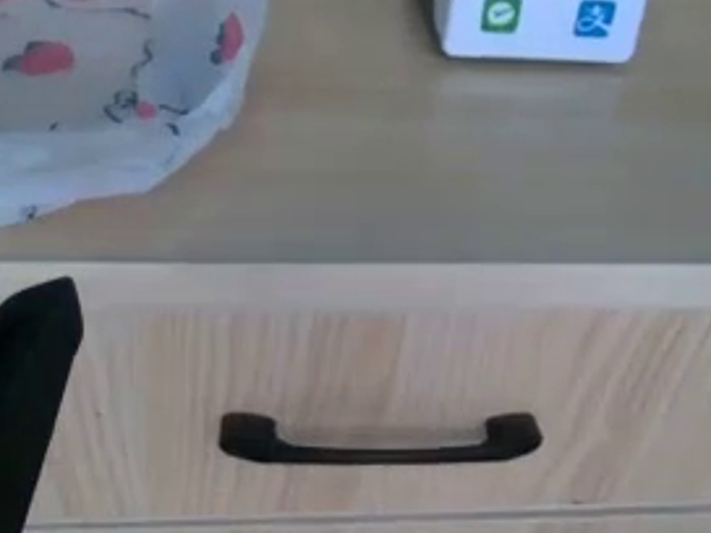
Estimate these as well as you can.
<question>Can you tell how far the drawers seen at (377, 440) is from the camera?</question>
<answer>33.4cm</answer>
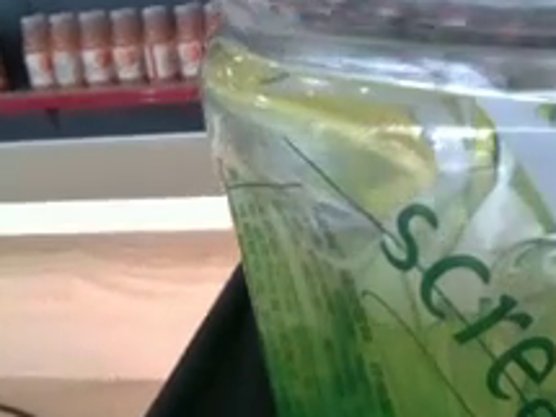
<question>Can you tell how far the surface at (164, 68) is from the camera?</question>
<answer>195.7cm</answer>
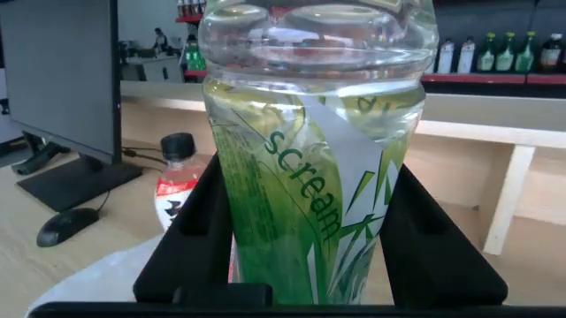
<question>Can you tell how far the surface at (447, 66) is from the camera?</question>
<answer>154.2cm</answer>
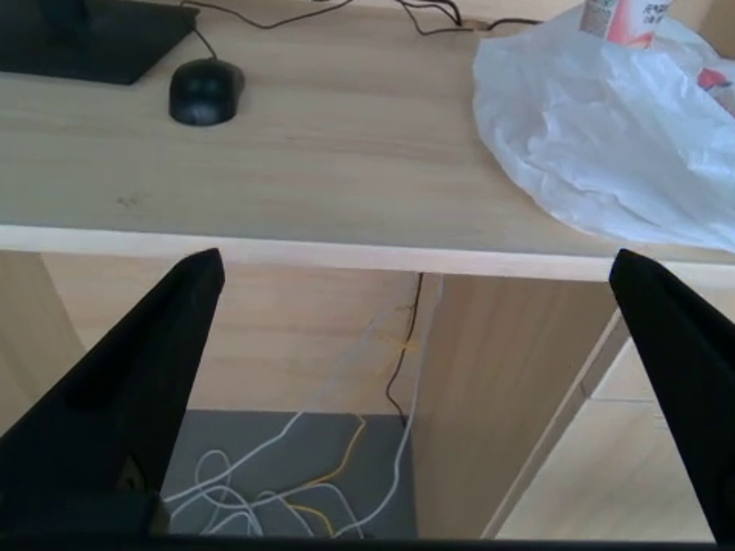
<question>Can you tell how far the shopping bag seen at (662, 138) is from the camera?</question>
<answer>26.1cm</answer>
